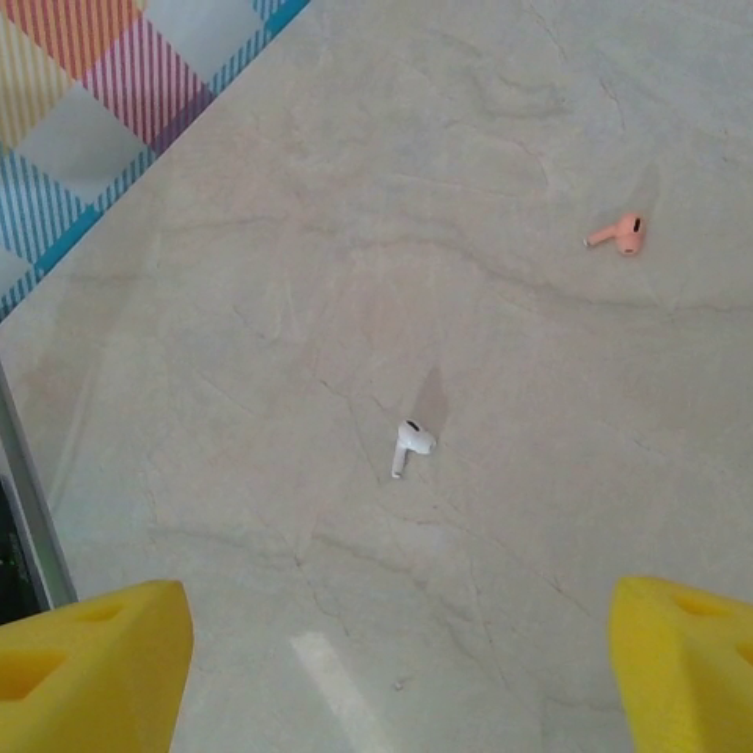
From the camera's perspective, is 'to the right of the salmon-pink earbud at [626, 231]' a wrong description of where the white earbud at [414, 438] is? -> yes
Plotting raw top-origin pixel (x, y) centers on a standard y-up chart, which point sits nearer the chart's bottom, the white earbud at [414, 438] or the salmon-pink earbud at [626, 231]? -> the salmon-pink earbud
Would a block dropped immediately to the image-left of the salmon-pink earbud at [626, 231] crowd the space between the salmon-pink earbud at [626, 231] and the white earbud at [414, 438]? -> yes
